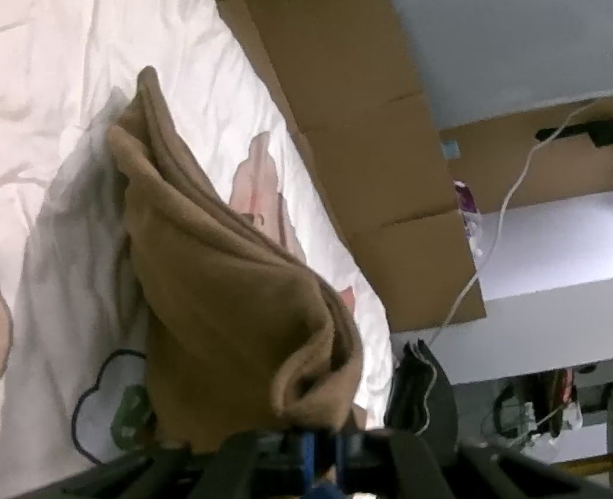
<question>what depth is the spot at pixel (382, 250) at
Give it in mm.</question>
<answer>791 millimeters.</answer>
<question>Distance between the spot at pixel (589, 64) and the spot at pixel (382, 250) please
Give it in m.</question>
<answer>0.523 meters.</answer>
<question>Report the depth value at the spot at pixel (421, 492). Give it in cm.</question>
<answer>6.7 centimeters.</answer>
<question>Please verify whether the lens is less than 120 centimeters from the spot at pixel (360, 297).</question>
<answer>Yes.</answer>
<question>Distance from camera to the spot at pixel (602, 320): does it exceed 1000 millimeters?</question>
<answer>No.</answer>
